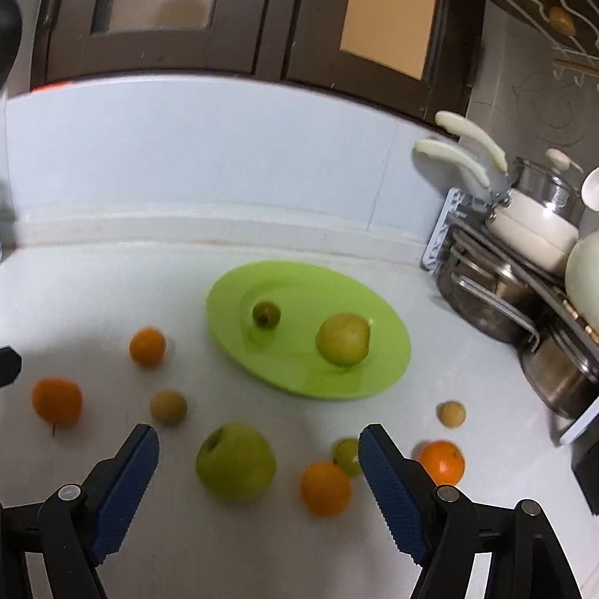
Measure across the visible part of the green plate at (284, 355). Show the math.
Physical span ≈ 21.7 cm
Edge pixels: (206, 306), (410, 353)
Apparent span = √((410 - 206)² + (353 - 306)²) = 209 px
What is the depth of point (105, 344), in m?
0.28
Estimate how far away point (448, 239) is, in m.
0.47
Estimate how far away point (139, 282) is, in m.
0.37
